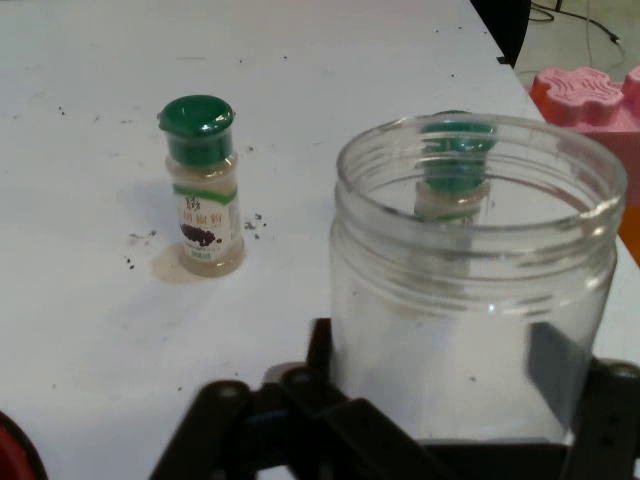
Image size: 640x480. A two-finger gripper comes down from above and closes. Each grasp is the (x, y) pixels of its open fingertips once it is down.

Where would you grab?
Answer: [[146, 166], [259, 150]]

